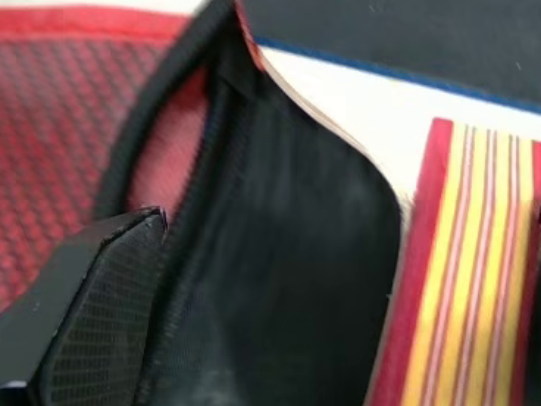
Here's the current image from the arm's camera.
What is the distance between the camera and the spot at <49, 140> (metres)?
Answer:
Close to 0.148 metres.
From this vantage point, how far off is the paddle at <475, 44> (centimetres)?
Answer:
Around 13.3 centimetres.
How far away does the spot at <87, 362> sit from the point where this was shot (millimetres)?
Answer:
72 millimetres.
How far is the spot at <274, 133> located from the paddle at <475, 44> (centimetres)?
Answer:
Best guess: 5.2 centimetres.
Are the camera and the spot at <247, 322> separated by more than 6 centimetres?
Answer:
yes
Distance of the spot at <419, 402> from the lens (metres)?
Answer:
It's about 0.100 metres away.
